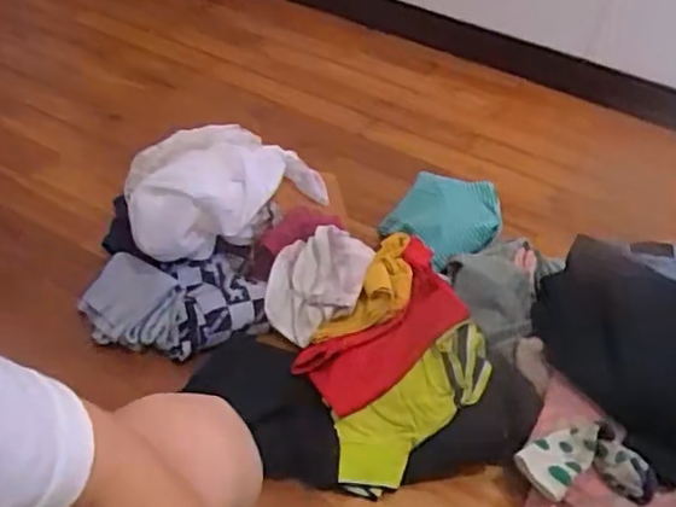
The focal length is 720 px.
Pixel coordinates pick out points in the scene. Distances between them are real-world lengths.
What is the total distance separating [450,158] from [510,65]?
0.415 metres

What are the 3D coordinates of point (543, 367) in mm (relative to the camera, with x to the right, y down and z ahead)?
(293, 162, 1021)

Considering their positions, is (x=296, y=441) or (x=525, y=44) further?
(x=525, y=44)

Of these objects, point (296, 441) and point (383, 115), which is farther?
point (383, 115)

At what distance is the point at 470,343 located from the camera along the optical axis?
960 mm

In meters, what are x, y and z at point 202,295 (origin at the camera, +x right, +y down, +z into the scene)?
(-0.201, 0.062, 1.059)

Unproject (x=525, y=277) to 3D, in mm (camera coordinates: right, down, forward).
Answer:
(272, 34, 1039)

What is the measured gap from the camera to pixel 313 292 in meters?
1.062

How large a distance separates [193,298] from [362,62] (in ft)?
3.125

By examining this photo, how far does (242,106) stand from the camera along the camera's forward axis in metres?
1.595

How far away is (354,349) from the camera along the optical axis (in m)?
0.997

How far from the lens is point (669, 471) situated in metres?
0.974

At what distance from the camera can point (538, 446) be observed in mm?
906

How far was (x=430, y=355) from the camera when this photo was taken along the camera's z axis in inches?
38.12

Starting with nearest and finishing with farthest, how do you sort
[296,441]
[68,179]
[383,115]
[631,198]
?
[296,441] → [68,179] → [631,198] → [383,115]

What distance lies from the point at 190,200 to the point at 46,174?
1.521 ft

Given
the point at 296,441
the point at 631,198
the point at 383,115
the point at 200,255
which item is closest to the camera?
the point at 296,441

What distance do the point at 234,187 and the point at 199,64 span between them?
30.62 inches

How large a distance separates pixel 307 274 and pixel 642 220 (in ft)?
2.492

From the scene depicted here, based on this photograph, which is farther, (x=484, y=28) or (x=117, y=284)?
(x=484, y=28)

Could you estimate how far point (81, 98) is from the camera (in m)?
1.528

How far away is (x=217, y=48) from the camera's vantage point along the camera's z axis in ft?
5.975

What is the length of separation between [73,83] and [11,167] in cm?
28.5
